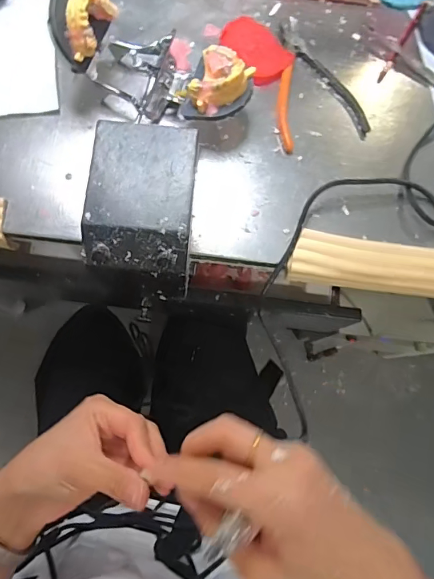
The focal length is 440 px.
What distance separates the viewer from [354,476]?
3.807 ft

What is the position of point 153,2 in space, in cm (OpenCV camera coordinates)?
(-7.1, -31.4, 45.9)

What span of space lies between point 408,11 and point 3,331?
1.130 meters

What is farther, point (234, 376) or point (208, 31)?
point (234, 376)

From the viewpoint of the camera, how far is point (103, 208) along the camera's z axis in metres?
0.327

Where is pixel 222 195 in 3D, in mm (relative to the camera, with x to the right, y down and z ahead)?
(4, -94, 428)

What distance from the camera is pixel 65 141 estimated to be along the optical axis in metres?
0.421

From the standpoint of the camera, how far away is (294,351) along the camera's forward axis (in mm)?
1185

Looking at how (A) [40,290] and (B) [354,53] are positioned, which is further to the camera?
(A) [40,290]

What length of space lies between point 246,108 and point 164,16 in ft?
0.456

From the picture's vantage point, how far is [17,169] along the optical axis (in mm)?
415

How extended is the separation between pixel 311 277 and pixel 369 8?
31.3 centimetres

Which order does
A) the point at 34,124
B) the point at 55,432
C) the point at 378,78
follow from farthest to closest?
the point at 378,78
the point at 34,124
the point at 55,432

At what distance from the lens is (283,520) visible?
0.762ft

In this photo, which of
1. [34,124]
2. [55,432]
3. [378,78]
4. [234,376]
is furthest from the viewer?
[234,376]

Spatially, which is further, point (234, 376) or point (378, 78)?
point (234, 376)

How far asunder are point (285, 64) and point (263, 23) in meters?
0.056

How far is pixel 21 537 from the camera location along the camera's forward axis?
1.031ft

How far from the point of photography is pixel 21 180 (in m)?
0.413

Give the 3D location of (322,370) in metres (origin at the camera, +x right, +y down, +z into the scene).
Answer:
(0.275, 0.212, 1.190)

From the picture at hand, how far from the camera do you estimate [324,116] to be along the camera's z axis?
0.452 m

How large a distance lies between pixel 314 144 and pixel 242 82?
0.103 meters

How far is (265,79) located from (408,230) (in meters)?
0.211
